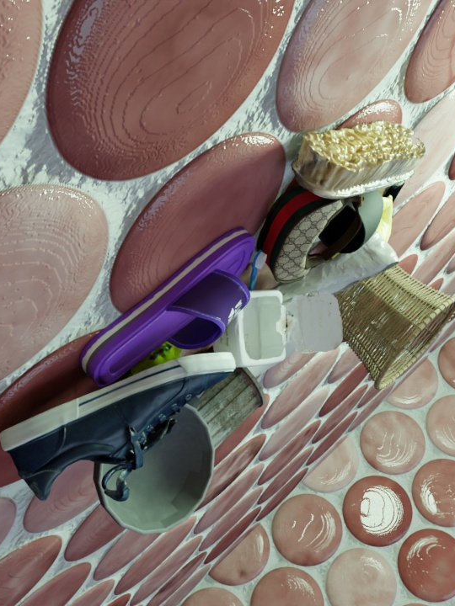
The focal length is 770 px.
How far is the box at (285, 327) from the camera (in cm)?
109.9
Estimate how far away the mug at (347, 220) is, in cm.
115.2
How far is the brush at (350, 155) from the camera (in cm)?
100.8
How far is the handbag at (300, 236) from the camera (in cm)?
104.6
